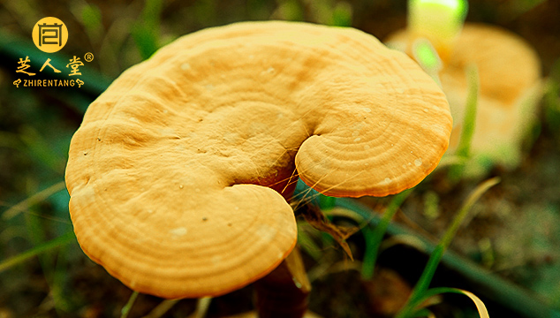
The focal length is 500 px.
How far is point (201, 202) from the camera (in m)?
0.135
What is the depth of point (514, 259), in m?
0.253
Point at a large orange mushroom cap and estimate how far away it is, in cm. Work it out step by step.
Pixel: (241, 147)
Opposite edges: (71, 218), (427, 75)
Size in the image = sqrt((427 - 71)^2 + (218 - 75)^2) = 384 px
Actual size ≈ 11.1 cm
Distance = focal length * actual size / size in the image = 500 * 11.1 / 384 = 14.5 cm
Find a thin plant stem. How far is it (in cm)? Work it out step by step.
Pixel: (467, 123)
Opposite edges: (457, 180), (475, 65)
Size in the image = sqrt((475 - 457)^2 + (180 - 65)^2) = 116 px
Actual size ≈ 5.4 cm
Distance = focal length * actual size / size in the image = 500 * 5.4 / 116 = 23.3 cm
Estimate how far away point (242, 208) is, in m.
0.135
